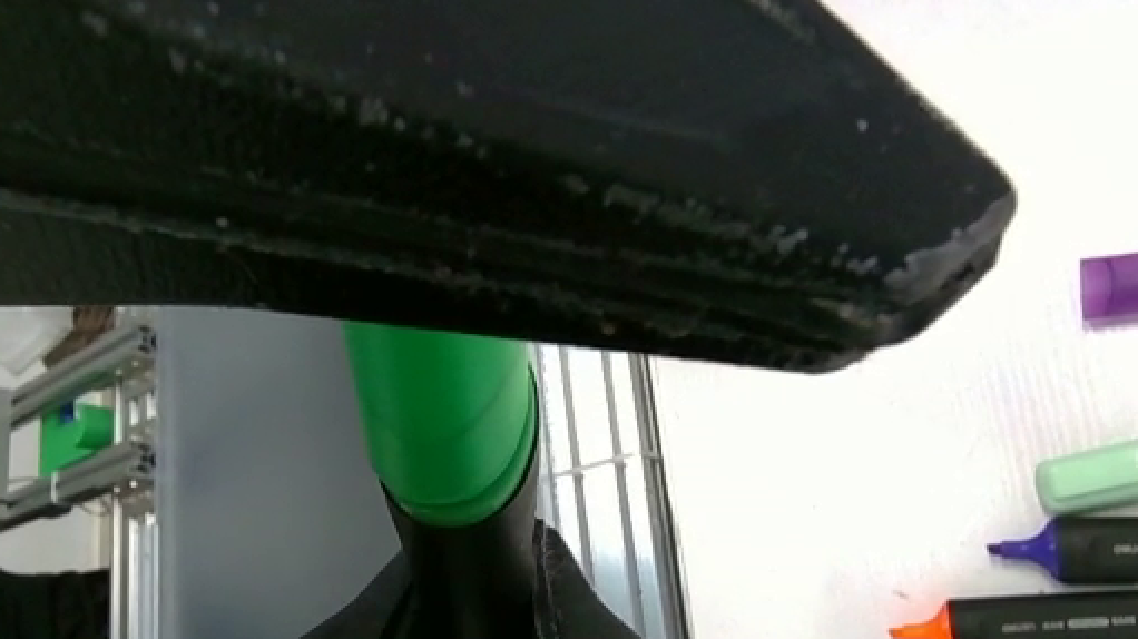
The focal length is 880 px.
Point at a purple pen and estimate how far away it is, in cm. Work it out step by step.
Position in the image: (1103, 553)
Edge pixels: (1100, 515), (1100, 582)
Apparent size = 582 - 515 = 67 px
True size ≈ 2.7 cm
Distance = focal length × true size / apparent size = 880 × 2.7 / 67 = 35.5 cm
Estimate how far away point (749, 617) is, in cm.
45.2
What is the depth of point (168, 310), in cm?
84.8
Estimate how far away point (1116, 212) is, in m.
0.377
